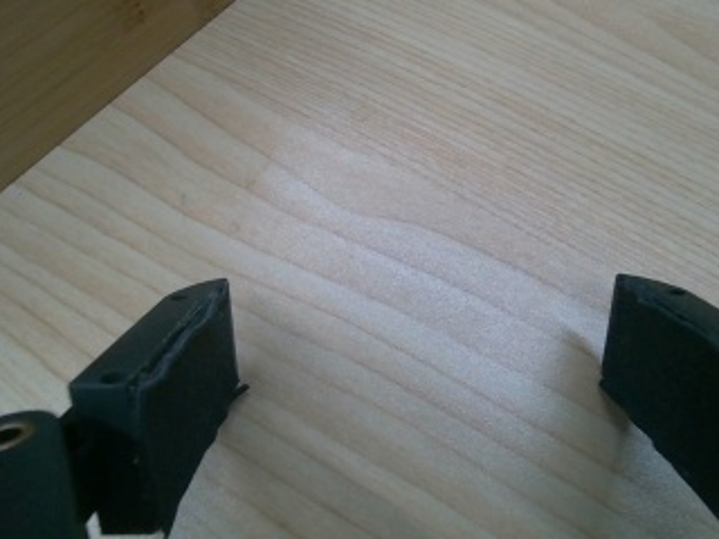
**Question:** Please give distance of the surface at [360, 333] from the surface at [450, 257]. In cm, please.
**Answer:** Approximately 2.8 centimetres.

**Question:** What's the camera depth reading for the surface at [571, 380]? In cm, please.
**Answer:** Its depth is about 10.0 centimetres.

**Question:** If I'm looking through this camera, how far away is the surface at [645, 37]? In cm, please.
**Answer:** The camera is 14.7 centimetres from the surface at [645, 37].

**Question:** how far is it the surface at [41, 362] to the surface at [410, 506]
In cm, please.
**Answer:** Best guess: 8.2 centimetres.

